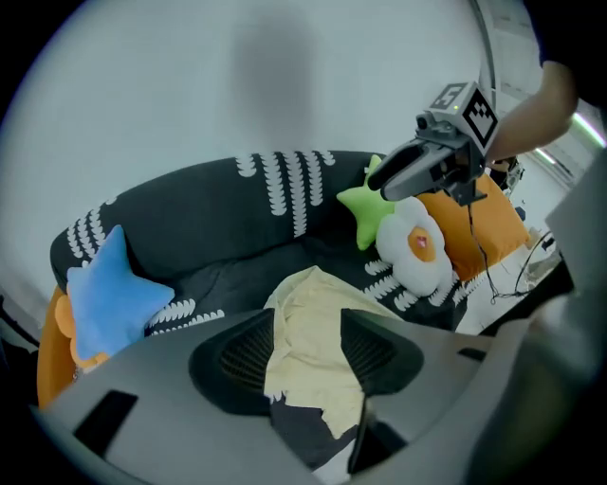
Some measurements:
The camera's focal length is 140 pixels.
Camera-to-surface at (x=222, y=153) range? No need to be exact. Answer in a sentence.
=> The depth is 32 centimetres.
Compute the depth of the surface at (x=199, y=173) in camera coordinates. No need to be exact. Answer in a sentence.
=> That's 29 centimetres.
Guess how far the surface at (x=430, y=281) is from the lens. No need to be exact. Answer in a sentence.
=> The depth is 36 centimetres.
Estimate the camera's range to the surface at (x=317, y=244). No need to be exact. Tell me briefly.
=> Maybe 50 centimetres.
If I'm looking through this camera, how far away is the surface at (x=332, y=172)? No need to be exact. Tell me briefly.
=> 45 centimetres or so.
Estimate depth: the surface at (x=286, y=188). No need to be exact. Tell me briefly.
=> Roughly 40 centimetres.
